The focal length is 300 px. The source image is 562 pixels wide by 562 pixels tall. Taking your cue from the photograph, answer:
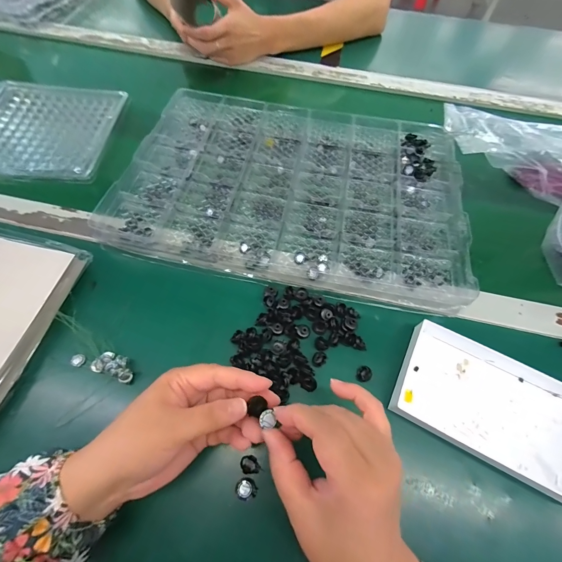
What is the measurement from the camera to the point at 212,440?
0.774ft

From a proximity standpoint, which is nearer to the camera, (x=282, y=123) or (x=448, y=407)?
(x=448, y=407)

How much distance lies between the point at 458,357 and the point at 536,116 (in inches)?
20.46

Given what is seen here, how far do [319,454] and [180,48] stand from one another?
2.486 feet

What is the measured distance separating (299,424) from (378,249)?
244 mm

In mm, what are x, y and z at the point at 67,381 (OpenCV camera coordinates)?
(-224, 106, 314)

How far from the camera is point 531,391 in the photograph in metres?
0.310

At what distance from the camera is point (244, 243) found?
36.7 centimetres

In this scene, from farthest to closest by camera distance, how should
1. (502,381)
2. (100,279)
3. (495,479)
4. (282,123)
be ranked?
(282,123)
(100,279)
(502,381)
(495,479)

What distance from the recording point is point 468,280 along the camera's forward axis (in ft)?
1.123

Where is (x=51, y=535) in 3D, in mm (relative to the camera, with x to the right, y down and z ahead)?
(-144, 159, 187)

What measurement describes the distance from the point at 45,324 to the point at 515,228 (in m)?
0.651

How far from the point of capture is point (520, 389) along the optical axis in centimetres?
31.1

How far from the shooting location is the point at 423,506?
10.42 inches

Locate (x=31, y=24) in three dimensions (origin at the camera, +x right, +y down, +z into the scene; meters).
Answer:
(-0.534, -0.549, 0.640)

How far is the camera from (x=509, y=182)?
480mm

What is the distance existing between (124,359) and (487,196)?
1.930ft

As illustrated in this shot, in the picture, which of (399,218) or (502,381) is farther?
(399,218)

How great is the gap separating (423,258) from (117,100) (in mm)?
564

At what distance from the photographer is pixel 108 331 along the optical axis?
328 millimetres

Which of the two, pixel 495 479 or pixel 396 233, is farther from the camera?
pixel 396 233

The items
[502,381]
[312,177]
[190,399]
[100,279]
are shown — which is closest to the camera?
[190,399]

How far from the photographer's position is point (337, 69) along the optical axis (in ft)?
1.941
